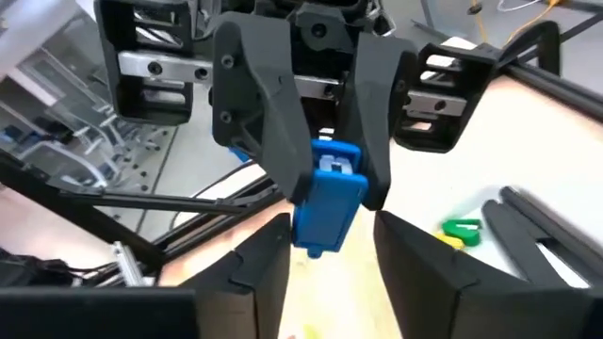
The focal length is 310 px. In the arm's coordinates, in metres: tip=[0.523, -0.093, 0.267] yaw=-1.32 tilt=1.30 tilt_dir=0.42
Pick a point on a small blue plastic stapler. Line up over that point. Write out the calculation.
Small blue plastic stapler: pixel (327, 199)
Where the gripper would land: (331, 223)
Gap right in the image ≈ 0.007 m
Gap up in the image ≈ -0.008 m, after correcting for the viewing angle (in raw pixels, the point is above the landing spot)
Image right, in the arm's axes = (cos(yaw), sin(yaw)) = (cos(-1.32), sin(-1.32)) = (0.248, -0.969)
Image up, in the arm's axes = (-sin(yaw), cos(yaw)) = (0.969, 0.248)
Move = gap right · image right + gap up · image up = 0.007 · (0.248, -0.969) + (-0.008) · (0.969, 0.248) = (-0.006, -0.009) m
New position = tip + move = (0.523, -0.093) + (-0.006, -0.009) = (0.517, -0.102) m
Distance to move = √((-0.006)² + (-0.009)²) = 0.011 m
Lined up before the move (within 0.02 m)? 0.011 < 0.02, so yes
